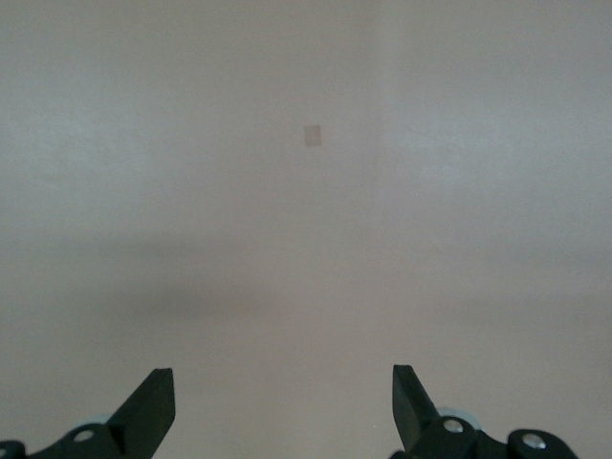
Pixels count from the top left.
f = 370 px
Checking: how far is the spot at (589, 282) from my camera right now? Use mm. 577 mm
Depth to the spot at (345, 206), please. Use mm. 557 mm
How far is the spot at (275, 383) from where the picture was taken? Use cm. 59.5 cm
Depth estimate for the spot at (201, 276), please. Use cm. 56.9 cm
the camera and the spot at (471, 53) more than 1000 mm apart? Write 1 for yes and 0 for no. 0
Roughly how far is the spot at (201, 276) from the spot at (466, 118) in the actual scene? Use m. 0.462 m
